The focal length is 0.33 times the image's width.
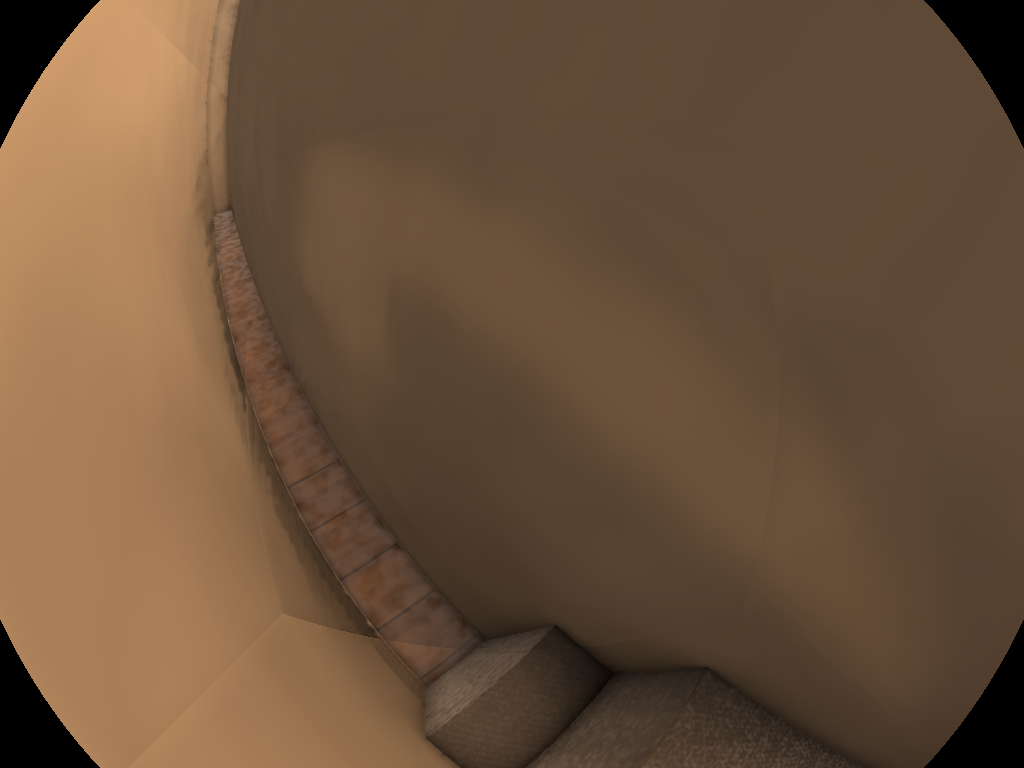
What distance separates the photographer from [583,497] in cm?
15.9

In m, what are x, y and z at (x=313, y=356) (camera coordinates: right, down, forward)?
(-0.343, -0.047, 0.517)

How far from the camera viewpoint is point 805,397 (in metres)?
0.072

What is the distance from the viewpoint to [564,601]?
224 mm

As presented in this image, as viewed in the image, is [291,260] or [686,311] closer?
[686,311]

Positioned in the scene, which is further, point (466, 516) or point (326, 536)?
point (326, 536)

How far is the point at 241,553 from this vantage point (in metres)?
0.128

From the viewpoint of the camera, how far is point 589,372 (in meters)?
0.128

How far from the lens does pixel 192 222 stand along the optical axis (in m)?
0.375

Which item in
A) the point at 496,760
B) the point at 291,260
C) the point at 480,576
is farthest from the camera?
the point at 291,260

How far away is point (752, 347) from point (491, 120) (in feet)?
0.410

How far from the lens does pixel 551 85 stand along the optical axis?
0.084 metres

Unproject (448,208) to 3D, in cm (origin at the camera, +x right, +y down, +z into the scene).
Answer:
(-3.0, -8.4, 14.5)

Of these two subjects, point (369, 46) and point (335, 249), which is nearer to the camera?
point (369, 46)

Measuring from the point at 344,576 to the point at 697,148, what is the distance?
788 millimetres

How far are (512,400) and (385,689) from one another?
290 millimetres

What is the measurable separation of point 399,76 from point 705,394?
216mm

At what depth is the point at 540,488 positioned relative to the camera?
18.2 cm

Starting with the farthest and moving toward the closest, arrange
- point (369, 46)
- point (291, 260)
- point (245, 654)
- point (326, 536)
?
1. point (326, 536)
2. point (291, 260)
3. point (369, 46)
4. point (245, 654)

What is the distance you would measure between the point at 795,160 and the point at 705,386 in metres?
0.073

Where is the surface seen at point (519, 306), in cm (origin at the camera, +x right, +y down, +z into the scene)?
(0.3, -3.2, 14.0)

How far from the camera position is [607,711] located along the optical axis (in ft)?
0.561

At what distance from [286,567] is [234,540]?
113mm
